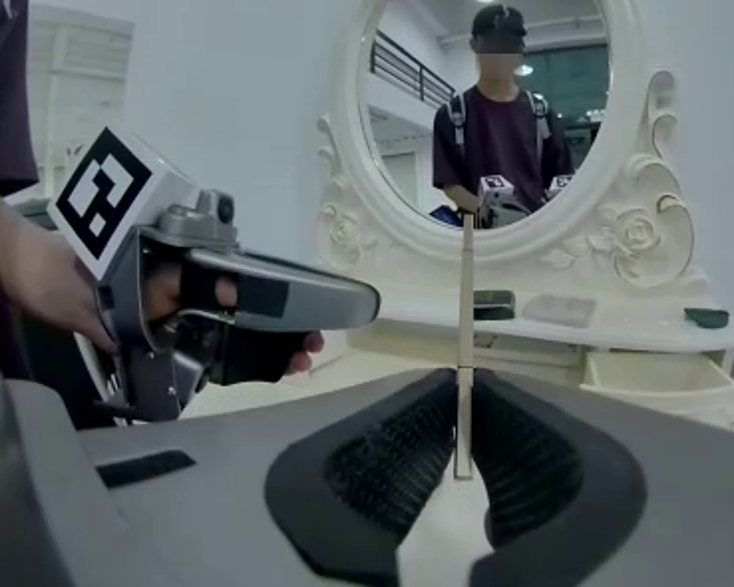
**Which is nearer to the camera, would you say: the spot at (x=289, y=317) or the spot at (x=516, y=273)?**
the spot at (x=289, y=317)

**Depth to the spot at (x=661, y=303), please. A rough figure will do.**
283 millimetres

**The spot at (x=376, y=194) or the spot at (x=474, y=494), farther from camera?**
the spot at (x=376, y=194)

**Please report the distance between the lens and the spot at (x=617, y=329). A rough figure will do.**
263 millimetres

**Distance from the spot at (x=516, y=273) to the spot at (x=474, y=494)? A rough figure will do.**
308 millimetres

